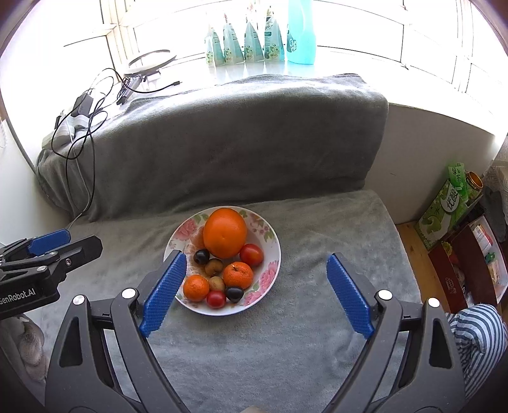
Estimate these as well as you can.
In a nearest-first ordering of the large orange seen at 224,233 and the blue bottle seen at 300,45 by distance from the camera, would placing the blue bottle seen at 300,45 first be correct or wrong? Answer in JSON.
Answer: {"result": "wrong"}
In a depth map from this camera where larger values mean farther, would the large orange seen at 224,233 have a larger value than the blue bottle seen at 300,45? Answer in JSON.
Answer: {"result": "no"}
